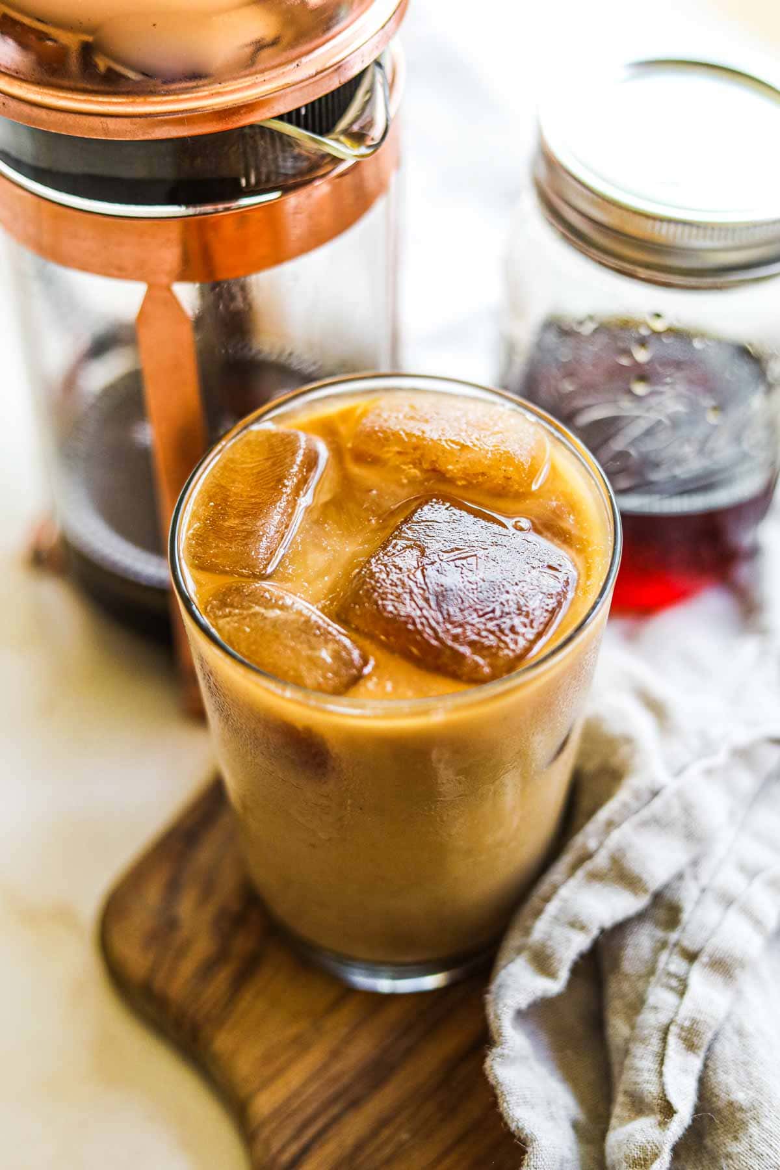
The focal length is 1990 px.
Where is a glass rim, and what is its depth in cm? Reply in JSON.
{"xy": [424, 700], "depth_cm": 35.9}
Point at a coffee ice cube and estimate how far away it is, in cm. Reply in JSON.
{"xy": [461, 592], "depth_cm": 37.9}
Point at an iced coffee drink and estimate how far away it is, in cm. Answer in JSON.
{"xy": [395, 656], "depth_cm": 37.7}
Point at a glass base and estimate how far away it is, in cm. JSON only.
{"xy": [392, 971], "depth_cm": 43.6}
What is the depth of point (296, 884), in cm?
42.2
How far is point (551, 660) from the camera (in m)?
0.36
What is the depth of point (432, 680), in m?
0.37
